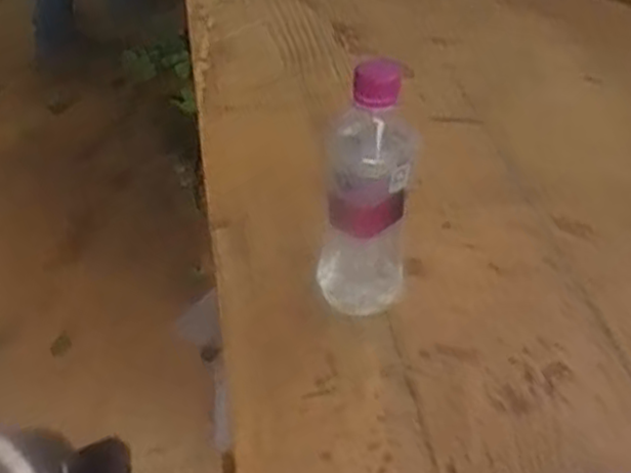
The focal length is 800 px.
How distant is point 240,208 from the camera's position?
2.333ft

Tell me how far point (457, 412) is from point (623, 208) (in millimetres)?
285

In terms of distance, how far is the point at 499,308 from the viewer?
0.625 meters

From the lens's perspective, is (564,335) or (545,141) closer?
(564,335)

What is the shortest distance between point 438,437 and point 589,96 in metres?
0.476

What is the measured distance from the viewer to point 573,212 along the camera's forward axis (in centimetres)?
71.2

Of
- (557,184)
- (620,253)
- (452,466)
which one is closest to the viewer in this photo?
(452,466)

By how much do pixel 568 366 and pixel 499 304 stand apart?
0.242 ft

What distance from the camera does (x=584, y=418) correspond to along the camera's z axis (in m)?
0.551

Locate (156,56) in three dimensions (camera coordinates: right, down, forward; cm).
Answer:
(-49.2, -55.6, 248.8)

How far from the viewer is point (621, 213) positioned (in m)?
0.711

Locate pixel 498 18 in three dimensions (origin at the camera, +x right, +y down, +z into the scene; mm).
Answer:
(230, -273, 989)

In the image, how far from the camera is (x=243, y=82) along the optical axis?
2.868ft

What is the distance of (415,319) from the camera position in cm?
61.1

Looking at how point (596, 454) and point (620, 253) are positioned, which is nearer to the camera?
point (596, 454)

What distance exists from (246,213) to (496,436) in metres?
0.297

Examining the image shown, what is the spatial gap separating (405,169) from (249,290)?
19.0 centimetres

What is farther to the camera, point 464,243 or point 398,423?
point 464,243

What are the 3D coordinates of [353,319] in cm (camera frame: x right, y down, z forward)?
(3.0, 6.5, 61.4)

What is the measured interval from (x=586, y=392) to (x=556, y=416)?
32 millimetres

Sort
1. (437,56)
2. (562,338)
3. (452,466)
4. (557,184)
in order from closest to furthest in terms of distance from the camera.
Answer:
(452,466)
(562,338)
(557,184)
(437,56)

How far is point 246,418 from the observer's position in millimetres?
548

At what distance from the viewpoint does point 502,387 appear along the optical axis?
571 millimetres
